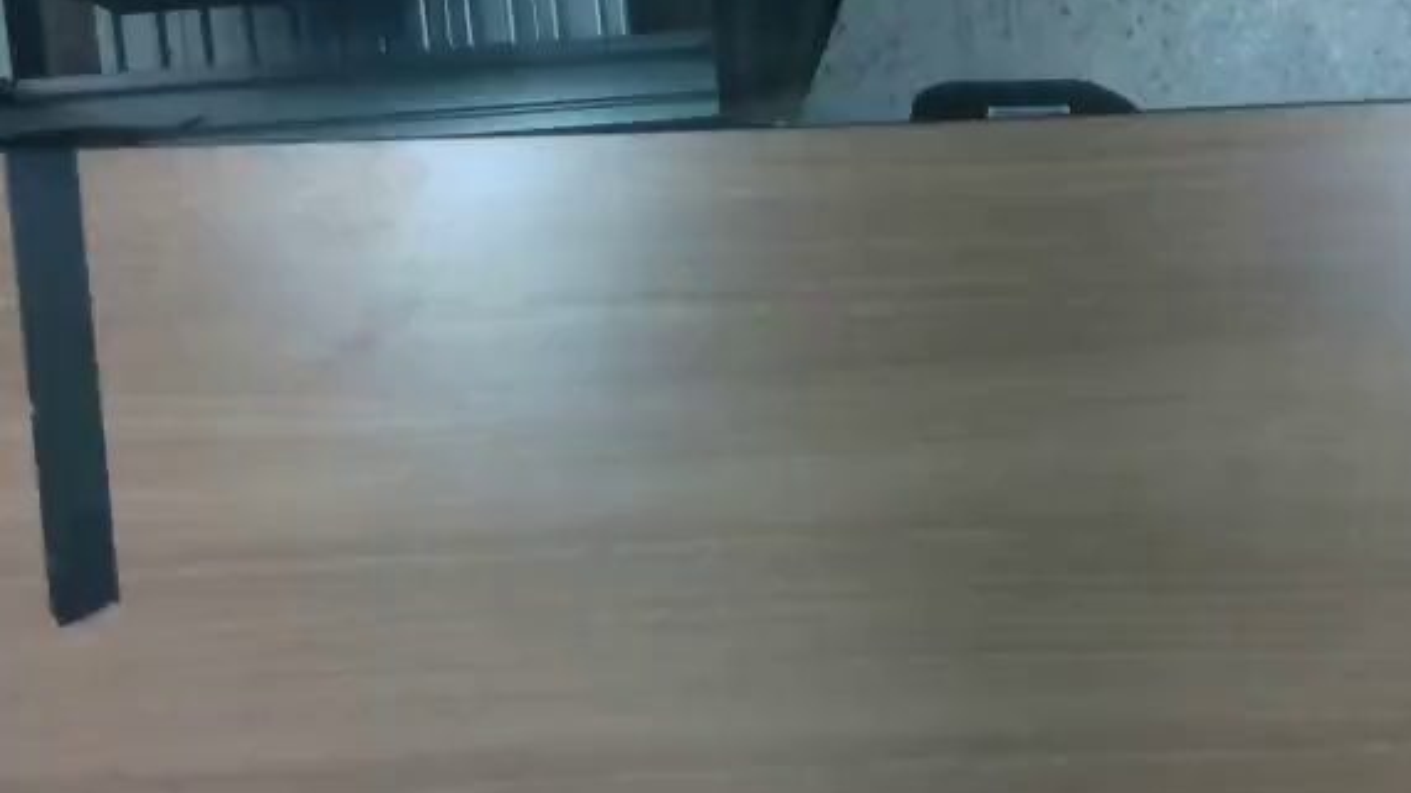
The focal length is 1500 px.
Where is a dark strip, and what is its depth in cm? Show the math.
Position in the image: (65, 386)
Opposite edges: (40, 146), (85, 616)
Apparent size = sqrt((85 - 40)**2 + (616 - 146)**2) = 472 px
Real size ~ 15.6 cm
Depth = focal length * real size / apparent size = 1500 * 15.6 / 472 = 49.6 cm
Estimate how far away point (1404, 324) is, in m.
0.520
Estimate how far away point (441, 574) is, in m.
0.518
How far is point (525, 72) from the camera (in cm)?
94.5
